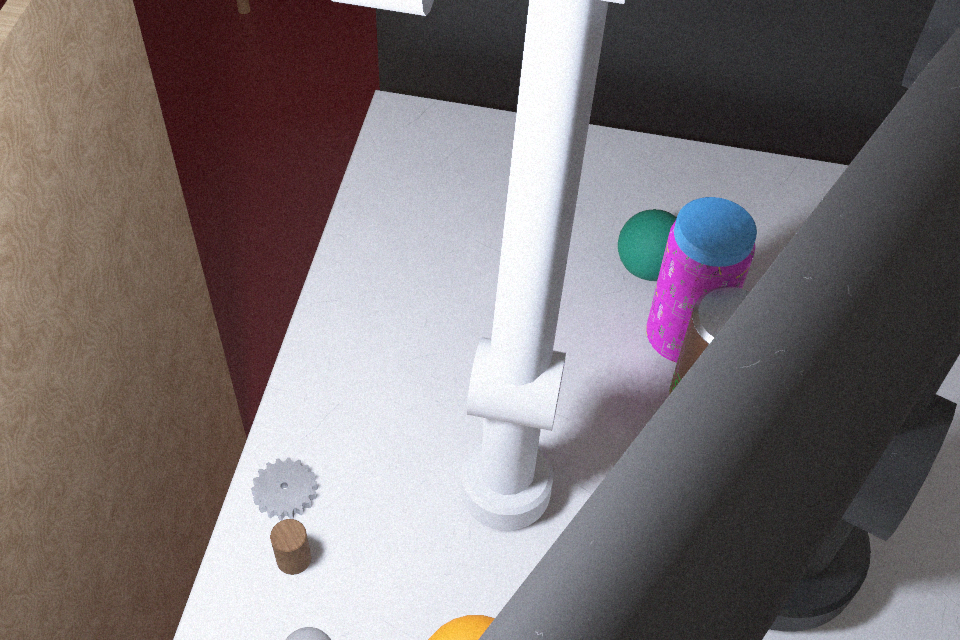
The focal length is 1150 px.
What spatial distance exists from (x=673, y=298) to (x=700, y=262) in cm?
5.6

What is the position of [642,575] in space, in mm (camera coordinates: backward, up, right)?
(-378, -84, 54)

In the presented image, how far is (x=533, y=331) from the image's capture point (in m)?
0.76

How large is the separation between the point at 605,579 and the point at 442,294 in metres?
0.70

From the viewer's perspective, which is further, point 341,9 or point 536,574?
point 341,9

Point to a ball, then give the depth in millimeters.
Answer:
(645, 242), 1035 millimeters

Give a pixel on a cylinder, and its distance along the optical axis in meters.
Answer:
(290, 546), 0.864 meters

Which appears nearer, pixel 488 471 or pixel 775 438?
pixel 775 438

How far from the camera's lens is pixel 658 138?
1.20 meters

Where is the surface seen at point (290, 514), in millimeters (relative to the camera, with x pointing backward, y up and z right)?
(-918, -156, -152)

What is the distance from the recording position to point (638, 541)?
1.262 ft

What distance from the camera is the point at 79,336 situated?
1224 mm

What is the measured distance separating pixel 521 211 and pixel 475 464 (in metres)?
0.29

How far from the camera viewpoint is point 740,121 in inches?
48.55

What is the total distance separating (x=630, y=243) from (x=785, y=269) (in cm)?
58.7

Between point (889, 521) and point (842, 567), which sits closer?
point (889, 521)

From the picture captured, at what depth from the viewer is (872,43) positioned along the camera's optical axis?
112.2 centimetres

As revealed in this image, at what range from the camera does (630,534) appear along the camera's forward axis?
0.39m

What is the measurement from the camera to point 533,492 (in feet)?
2.98
